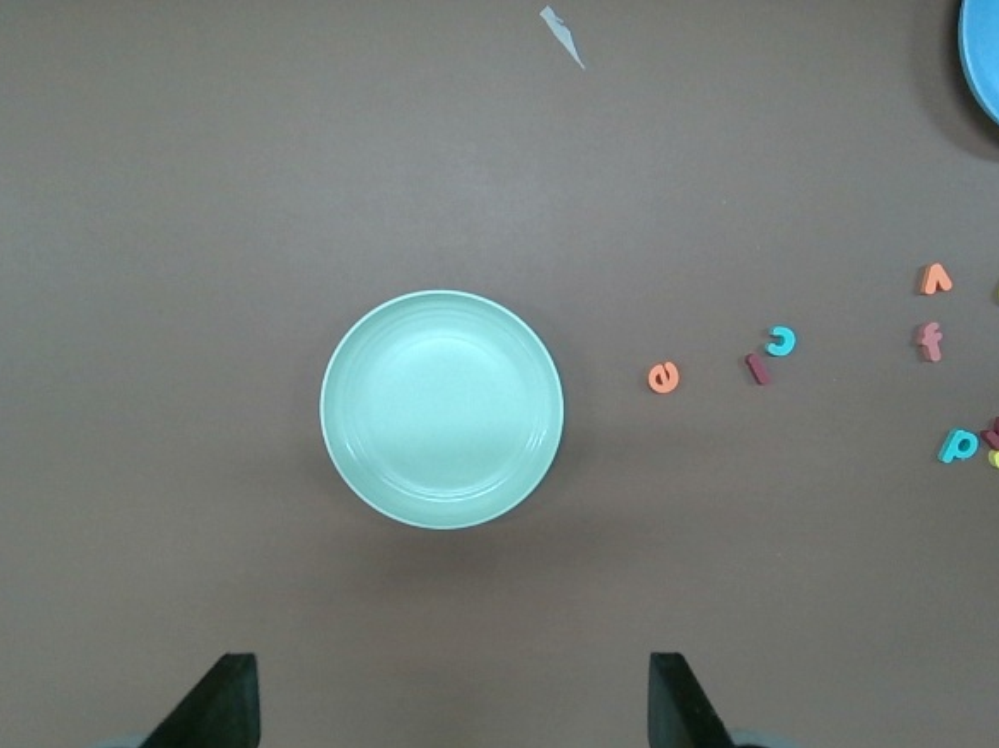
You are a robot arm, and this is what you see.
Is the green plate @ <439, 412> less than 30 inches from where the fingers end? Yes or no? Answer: Yes.
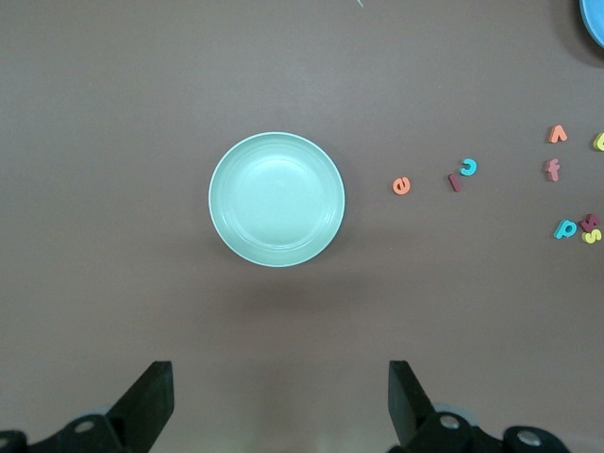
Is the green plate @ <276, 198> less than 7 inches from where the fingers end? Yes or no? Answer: No.
